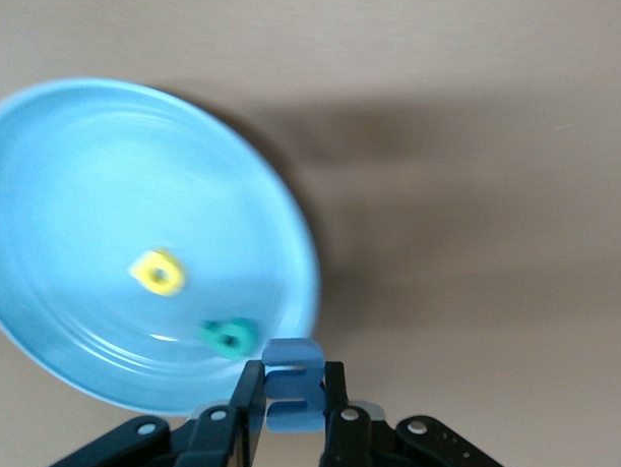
Estimate how far from the lens pixel column 129, row 411 is. In m, please. Reply in plain English.
Pixel column 129, row 411 sits 0.29 m from the camera.
Is pixel column 528, row 458 farther from the camera than pixel column 97, row 43, or is it the other way around? Reply in plain English.
Of pixel column 528, row 458 and pixel column 97, row 43, the one farther from the camera is pixel column 528, row 458.
If I'm looking through this camera, how far away is pixel column 467, row 272 in m? Reply in plain English.
The distance between the lens and pixel column 467, row 272 is 0.21 m.
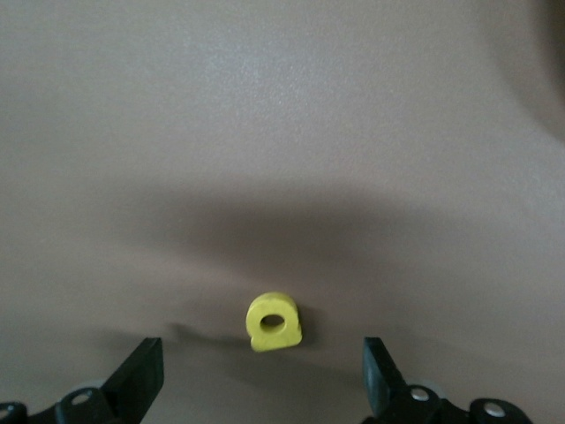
Estimate how far from the lens pixel column 505, row 387 is. In m, please. Reply in plain English.
Pixel column 505, row 387 sits 0.18 m from the camera.
If I'm looking through this camera, how far away is pixel column 19, row 66 in m? Reply in plain English.
The distance between the lens and pixel column 19, row 66 is 0.14 m.
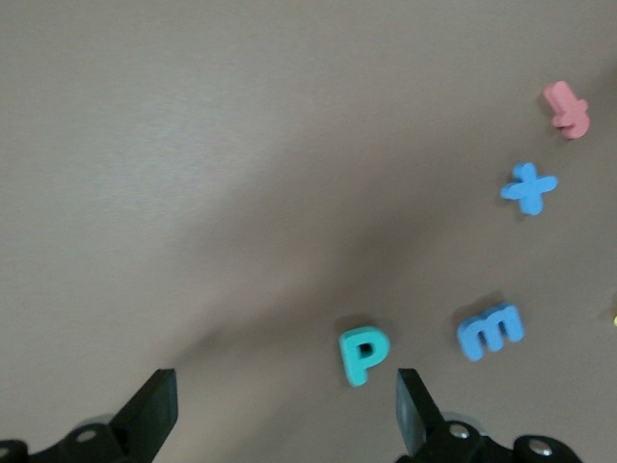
Estimate how far from the lens pixel column 304, row 196 is. In m, please. Reply in plain English.
Pixel column 304, row 196 sits 0.20 m from the camera.
If I'm looking through this camera, how far away is pixel column 511, row 179 in m? Reply in plain English.
The distance between the lens and pixel column 511, row 179 is 0.22 m.
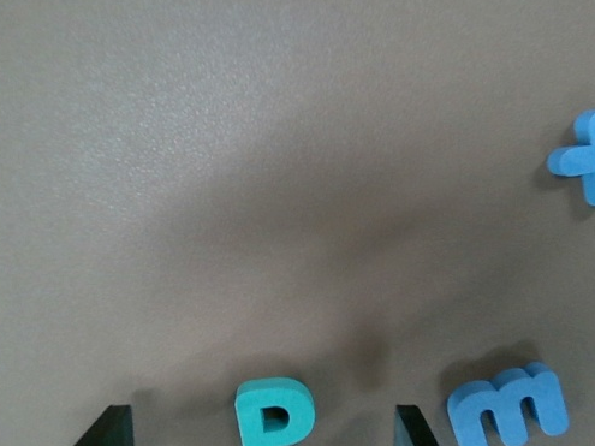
Estimate how far from the lens pixel column 482, row 6 is. In m, please. Reply in plain English.
Pixel column 482, row 6 sits 0.14 m from the camera.
If I'm looking through this camera, how far away is pixel column 277, row 415 in m? Reply in plain English.
The distance between the lens and pixel column 277, row 415 is 0.15 m.
